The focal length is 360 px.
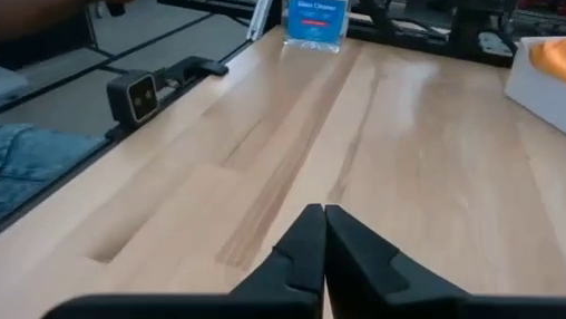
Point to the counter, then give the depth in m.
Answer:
(435,154), 0.395 m

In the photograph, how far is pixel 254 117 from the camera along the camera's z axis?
1.409 ft

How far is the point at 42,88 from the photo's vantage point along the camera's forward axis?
82.38 inches

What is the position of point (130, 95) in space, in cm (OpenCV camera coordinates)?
(-15.4, -6.5, 37.0)

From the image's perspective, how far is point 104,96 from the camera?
2073 millimetres

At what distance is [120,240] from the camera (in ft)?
0.895

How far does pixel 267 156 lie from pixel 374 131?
0.139m

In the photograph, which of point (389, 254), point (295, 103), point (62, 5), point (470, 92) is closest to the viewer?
point (389, 254)

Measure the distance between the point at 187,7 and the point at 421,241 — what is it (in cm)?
70.5

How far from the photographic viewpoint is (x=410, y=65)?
0.601 meters

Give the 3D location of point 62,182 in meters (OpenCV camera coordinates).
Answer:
(-0.192, 0.020, 0.319)

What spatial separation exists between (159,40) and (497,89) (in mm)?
2781

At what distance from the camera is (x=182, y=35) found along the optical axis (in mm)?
2978

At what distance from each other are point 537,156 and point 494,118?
0.272ft

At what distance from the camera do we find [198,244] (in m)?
0.273

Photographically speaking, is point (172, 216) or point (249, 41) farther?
point (249, 41)

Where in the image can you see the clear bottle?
(320, 3)

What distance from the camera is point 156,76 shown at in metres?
0.414

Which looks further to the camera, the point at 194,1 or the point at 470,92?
the point at 194,1
